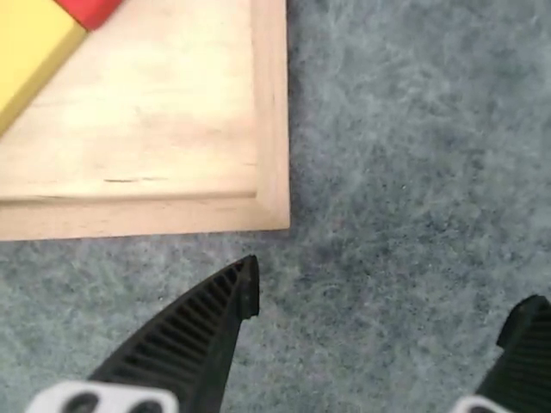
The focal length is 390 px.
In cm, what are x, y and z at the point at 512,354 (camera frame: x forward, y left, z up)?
(8.6, -5.1, -3.3)

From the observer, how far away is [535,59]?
133 millimetres

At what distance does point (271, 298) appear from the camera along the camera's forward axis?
137mm

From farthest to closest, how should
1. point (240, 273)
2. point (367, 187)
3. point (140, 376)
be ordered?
1. point (367, 187)
2. point (240, 273)
3. point (140, 376)

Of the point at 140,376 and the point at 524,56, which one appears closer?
the point at 140,376

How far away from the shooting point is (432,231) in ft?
0.457

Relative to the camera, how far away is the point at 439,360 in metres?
0.147

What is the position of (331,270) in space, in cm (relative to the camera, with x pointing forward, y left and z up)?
(13.8, -1.7, -2.3)

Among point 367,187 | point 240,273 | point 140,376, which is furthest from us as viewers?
point 367,187

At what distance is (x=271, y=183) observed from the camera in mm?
125

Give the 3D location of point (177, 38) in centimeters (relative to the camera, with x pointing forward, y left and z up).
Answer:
(12.3, 3.3, 5.3)

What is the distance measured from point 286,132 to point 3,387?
13.1 centimetres

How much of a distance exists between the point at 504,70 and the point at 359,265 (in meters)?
0.083

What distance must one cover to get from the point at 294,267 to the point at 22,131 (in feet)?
0.321

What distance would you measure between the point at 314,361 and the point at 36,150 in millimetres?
118

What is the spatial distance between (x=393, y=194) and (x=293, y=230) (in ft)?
0.123

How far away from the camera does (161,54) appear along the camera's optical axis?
123 mm

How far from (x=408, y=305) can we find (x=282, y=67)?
0.310 ft

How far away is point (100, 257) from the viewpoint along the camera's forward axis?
0.130 metres

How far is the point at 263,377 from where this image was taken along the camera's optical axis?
0.141 meters

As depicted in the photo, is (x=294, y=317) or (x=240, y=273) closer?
(x=240, y=273)

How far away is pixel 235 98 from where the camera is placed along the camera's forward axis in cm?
12.7
